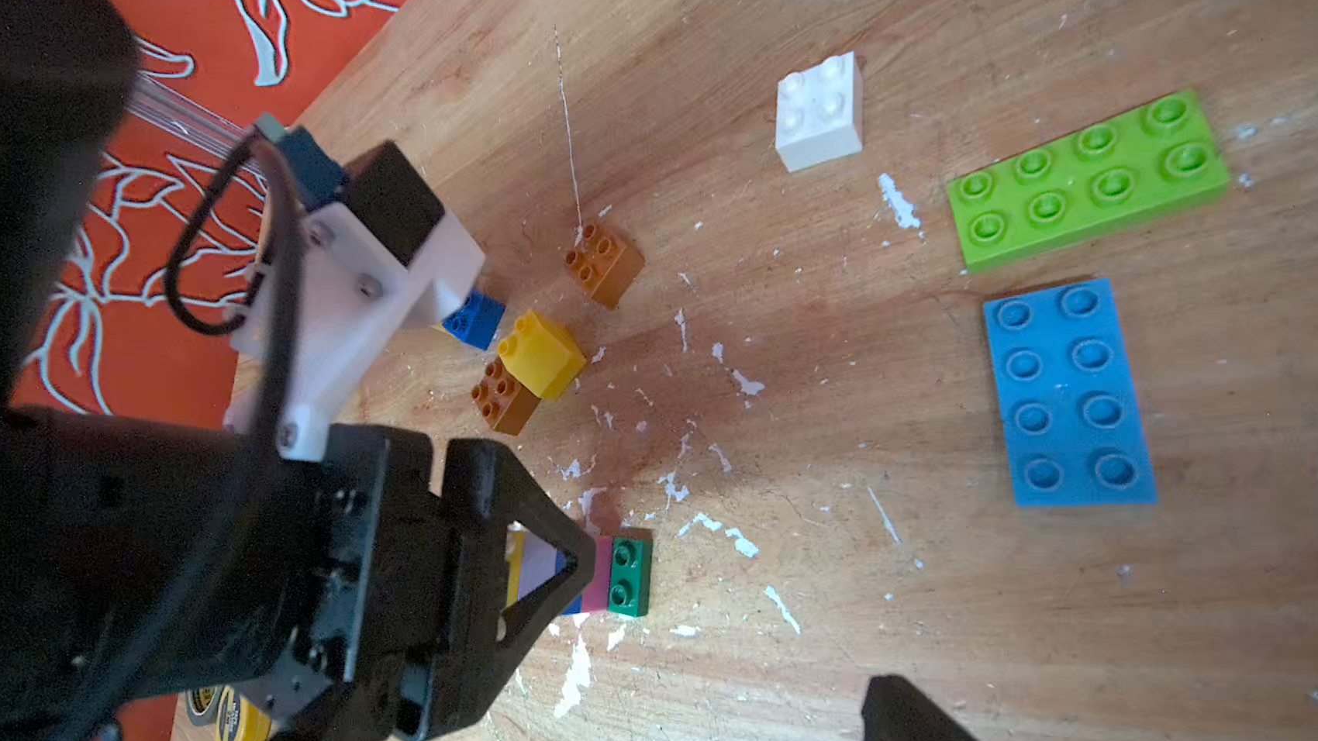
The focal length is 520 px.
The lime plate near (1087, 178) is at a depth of 0.168 meters.
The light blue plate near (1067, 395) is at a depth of 0.160 meters.
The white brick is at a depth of 0.219 meters.
